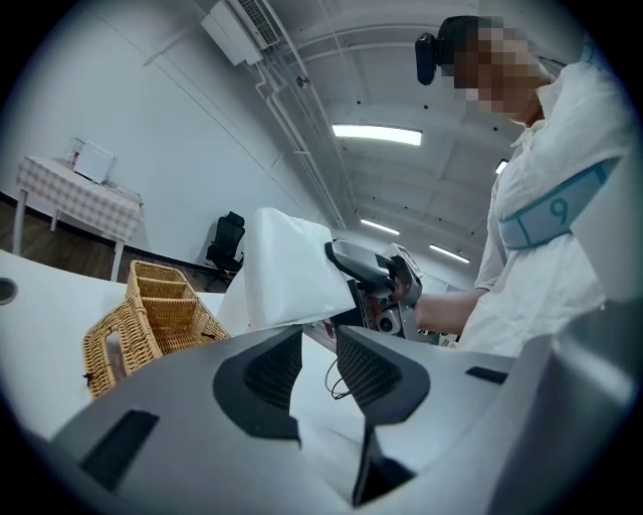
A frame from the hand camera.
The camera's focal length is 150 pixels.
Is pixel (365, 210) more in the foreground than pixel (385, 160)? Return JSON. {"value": false}
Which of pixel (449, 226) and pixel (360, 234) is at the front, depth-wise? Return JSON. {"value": "pixel (449, 226)"}
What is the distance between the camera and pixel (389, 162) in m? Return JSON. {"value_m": 2.86}
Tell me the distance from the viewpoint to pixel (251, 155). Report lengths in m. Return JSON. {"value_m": 2.11}
